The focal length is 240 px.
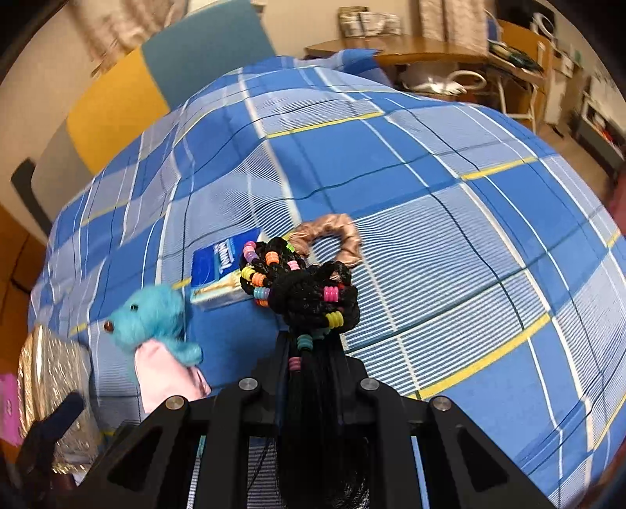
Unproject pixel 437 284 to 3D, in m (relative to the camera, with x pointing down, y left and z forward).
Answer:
(0.009, -0.098, 0.162)

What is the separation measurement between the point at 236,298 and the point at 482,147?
336mm

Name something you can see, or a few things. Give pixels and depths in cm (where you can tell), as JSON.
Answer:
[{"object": "copper-coloured scrunchie", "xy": [333, 230], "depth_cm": 18.6}, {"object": "wooden desk", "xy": [411, 50]}, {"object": "black braided cord ornament", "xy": [304, 289]}, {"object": "bed", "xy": [489, 242], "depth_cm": 16.4}]

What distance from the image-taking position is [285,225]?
220 mm

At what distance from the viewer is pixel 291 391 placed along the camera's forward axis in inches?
3.46

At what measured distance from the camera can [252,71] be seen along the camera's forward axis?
0.484 m

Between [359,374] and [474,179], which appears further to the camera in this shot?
[474,179]

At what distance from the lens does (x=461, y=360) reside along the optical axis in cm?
13.3

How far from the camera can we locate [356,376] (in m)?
0.086

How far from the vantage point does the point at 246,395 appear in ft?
0.231

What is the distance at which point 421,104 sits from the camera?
10.95 inches

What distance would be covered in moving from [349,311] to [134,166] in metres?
0.679

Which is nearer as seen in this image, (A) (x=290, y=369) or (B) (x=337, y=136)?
(A) (x=290, y=369)

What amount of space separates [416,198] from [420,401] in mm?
189

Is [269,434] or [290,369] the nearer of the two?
[269,434]

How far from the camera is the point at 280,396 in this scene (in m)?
0.072

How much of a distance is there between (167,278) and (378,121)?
332 millimetres

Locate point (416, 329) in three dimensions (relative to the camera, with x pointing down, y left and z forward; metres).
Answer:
(0.039, -0.077, 0.153)
